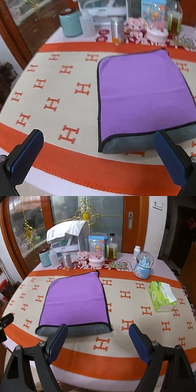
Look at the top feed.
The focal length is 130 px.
The depth of the round table seen at <76, 169> is 276 millimeters.
Looking through the camera, the purple towel seen at <142, 91> is about 365 millimeters away.
The round table seen at <76, 169> and the point at <99, 94> sit about 216 millimeters from each other.
Measured from the camera, the point at <99, 94> is 382 millimeters away.
Seen from the camera, the point at <22, 172> lies at a depth of 71 millimeters.
Seen from the camera, the point at <128, 160> lies at a depth of 273 millimeters.
In this image, the depth of the point at <103, 160> is roughly 282 millimeters.
The estimated depth of the point at <172, 130> from the camera is 273 millimeters.
